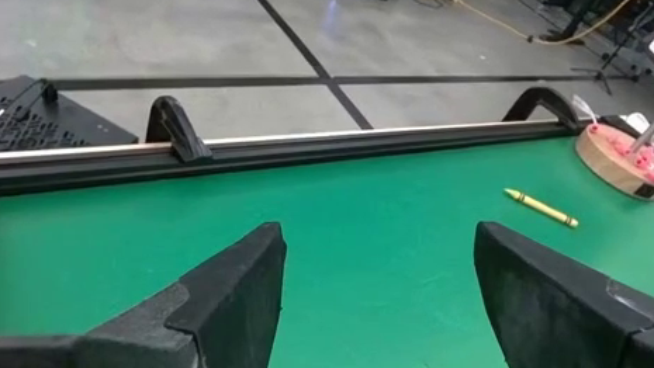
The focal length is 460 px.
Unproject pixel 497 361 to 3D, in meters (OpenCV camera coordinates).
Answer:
(0.118, 0.123, 0.317)

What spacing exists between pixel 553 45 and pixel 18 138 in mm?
2830

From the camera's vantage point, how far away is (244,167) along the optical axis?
36.1 centimetres

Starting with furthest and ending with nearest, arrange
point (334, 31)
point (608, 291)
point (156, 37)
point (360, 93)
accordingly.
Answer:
point (334, 31)
point (360, 93)
point (156, 37)
point (608, 291)

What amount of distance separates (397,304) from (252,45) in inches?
53.22

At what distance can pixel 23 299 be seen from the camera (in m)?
0.237

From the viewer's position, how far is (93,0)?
139.6 cm

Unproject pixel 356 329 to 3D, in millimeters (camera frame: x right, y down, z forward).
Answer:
(19, 93, 296)

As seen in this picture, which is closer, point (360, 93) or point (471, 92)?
point (360, 93)

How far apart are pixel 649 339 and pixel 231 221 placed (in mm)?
288

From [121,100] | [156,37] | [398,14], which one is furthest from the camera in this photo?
[398,14]

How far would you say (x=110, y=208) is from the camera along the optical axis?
295mm

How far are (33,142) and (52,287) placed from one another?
391 mm

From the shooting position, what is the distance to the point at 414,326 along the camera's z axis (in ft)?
1.031

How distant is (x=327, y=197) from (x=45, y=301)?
0.205m

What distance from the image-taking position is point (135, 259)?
27.6 centimetres

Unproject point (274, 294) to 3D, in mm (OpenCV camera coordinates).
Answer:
(-11, 23, 96)

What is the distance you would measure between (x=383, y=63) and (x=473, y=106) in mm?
397

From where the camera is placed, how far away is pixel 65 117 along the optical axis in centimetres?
61.0

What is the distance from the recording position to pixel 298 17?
1.769 metres

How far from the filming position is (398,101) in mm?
1600

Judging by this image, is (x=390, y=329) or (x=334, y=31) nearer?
(x=390, y=329)
